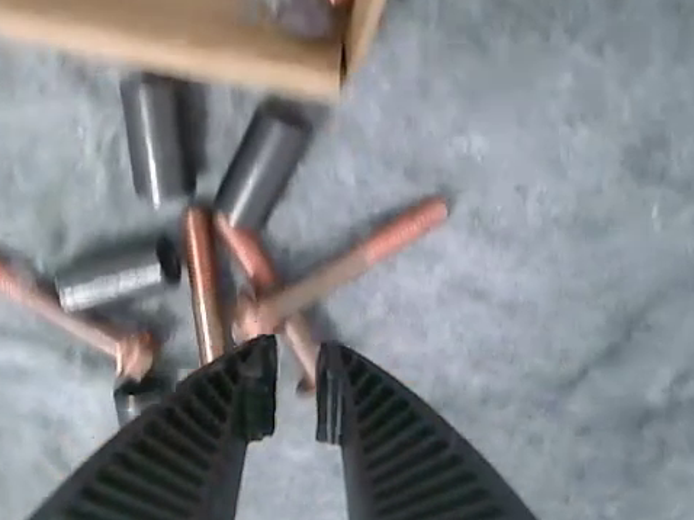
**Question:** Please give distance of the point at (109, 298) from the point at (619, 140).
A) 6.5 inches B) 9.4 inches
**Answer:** A) 6.5 inches

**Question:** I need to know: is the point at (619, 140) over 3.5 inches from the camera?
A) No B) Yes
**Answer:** B) Yes

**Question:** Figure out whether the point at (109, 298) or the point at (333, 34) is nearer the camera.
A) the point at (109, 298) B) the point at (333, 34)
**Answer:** B) the point at (333, 34)

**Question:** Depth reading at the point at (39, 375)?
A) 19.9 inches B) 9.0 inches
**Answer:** B) 9.0 inches

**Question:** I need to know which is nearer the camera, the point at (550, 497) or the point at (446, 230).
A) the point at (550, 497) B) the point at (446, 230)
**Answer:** B) the point at (446, 230)

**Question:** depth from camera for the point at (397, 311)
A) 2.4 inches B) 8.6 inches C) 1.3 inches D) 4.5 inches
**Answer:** B) 8.6 inches

